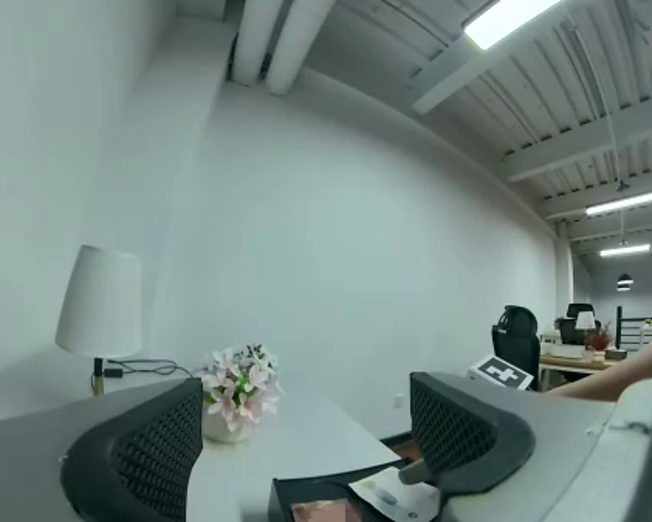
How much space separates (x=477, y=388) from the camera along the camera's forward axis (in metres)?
0.072

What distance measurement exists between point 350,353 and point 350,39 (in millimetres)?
2068

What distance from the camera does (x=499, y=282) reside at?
209.1 centimetres

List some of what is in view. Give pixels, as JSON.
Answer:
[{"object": "white packet", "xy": [408, 493]}]

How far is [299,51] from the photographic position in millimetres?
965

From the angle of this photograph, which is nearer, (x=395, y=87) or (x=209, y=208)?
(x=209, y=208)

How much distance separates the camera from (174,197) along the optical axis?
0.800 metres

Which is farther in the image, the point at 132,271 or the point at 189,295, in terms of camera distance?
the point at 189,295

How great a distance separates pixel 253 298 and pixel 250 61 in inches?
51.24

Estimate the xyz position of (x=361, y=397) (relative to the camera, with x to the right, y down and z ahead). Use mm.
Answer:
(232, 838, 1331)

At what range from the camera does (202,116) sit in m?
0.858

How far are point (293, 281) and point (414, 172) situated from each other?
47.74 inches

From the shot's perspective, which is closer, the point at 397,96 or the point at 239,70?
the point at 239,70

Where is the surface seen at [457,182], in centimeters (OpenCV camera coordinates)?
(116.9, -68.3, 188.5)

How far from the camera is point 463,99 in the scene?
5.400 ft

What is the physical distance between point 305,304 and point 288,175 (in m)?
0.709

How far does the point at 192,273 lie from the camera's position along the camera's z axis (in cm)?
98.1

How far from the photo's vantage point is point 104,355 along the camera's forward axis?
0.252 metres
